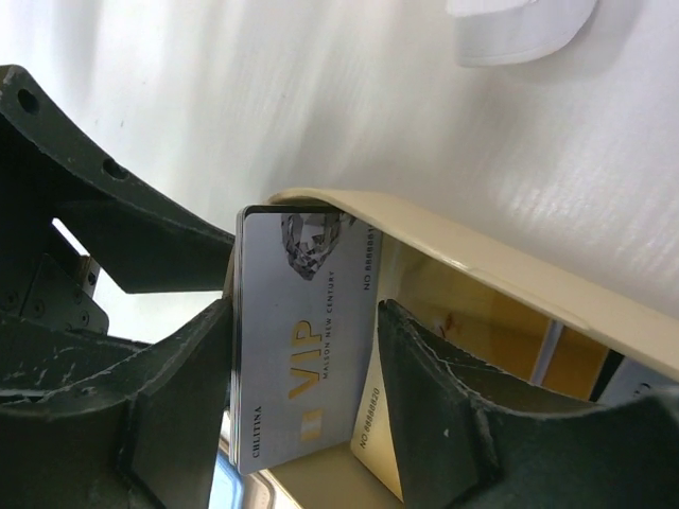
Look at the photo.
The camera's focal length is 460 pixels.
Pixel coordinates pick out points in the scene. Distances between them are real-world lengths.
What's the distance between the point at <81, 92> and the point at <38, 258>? about 252 mm
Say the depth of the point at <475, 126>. about 146 mm
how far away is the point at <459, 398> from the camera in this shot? about 73 mm
